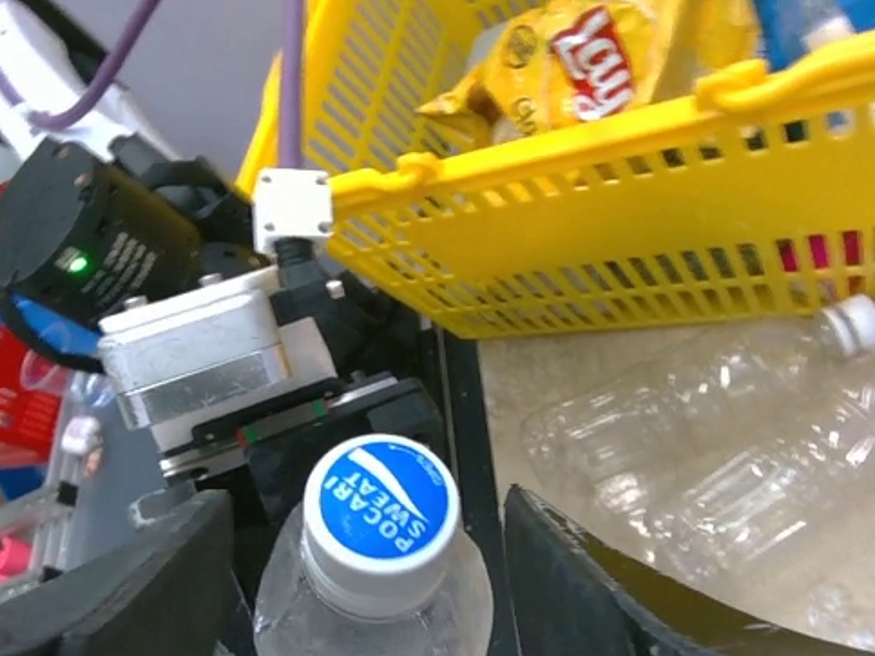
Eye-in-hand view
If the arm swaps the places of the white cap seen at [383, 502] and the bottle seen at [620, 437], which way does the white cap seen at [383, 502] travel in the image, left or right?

right

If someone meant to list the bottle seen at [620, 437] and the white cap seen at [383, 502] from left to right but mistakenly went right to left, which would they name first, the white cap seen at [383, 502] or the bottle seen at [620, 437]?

the bottle

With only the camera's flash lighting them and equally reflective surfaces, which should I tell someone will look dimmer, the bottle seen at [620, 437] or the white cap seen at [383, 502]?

the bottle

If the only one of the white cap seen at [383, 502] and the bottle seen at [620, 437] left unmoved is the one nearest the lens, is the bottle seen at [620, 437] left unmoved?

no

